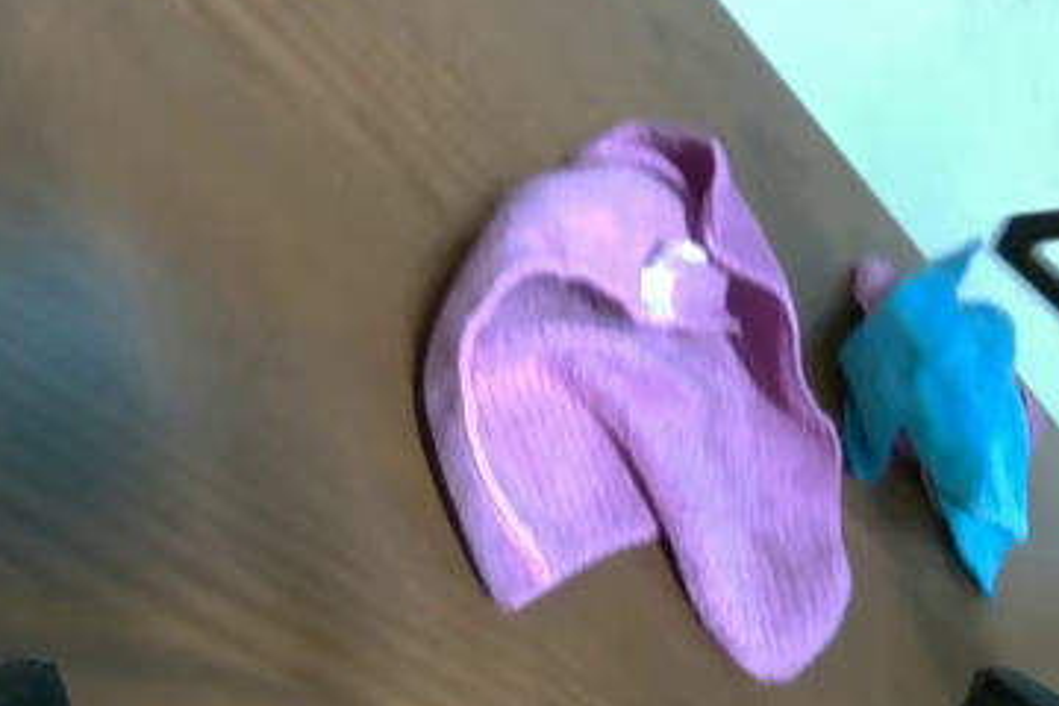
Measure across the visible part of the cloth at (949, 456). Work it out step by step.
True size ≈ 20.0 cm
Endpoints: (922, 272), (965, 566)
Size in pixels = √((965 - 922)² + (566 - 272)²) = 297 px
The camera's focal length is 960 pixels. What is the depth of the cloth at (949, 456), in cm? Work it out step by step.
Distance from the camera = focal length · true size / size in pixels = 960 · 20.0 / 297 = 64.6 cm
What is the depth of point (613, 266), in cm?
38.5
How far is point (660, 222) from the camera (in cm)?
40.8
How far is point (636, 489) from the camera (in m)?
0.38
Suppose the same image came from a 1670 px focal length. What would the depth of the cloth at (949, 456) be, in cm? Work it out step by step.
Distance from the camera = focal length · true size / size in pixels = 1670 · 20.0 / 297 = 112.5 cm
